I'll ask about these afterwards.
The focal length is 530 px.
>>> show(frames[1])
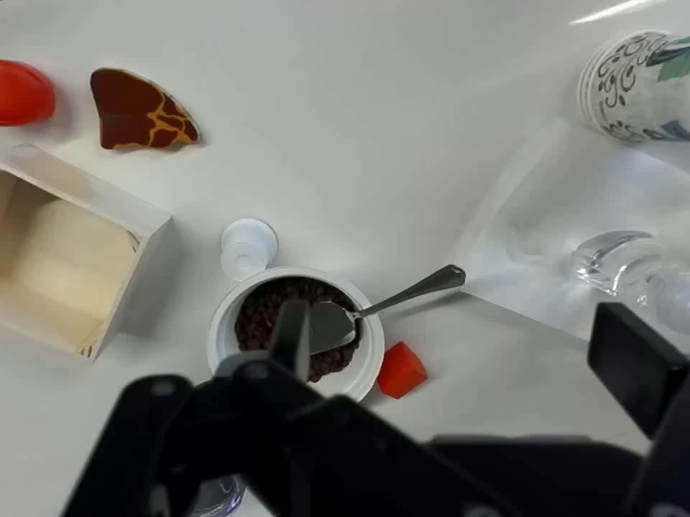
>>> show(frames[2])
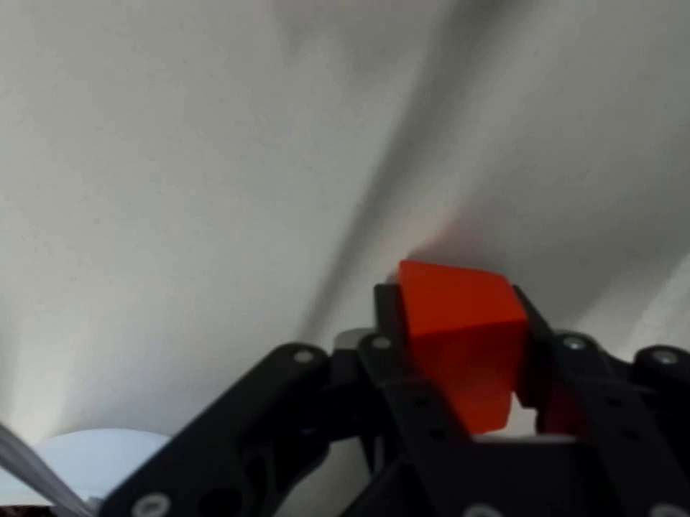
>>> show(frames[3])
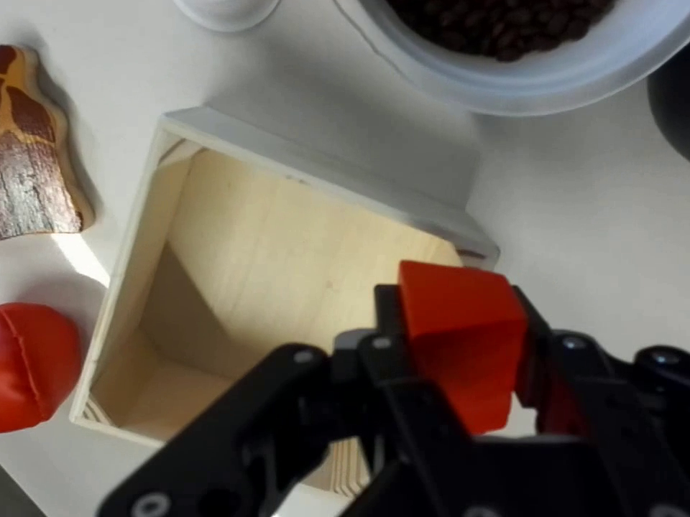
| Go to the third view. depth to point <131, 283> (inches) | 8.4 |
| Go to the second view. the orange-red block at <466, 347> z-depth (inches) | 5.5 |
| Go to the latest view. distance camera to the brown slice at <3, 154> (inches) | 9.1 |
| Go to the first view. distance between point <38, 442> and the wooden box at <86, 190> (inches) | 11.9 |
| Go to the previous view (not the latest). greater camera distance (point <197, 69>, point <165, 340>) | point <165, 340> |
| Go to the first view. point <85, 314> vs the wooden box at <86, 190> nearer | wooden box at <86, 190> |
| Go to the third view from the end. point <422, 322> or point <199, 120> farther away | point <422, 322> |
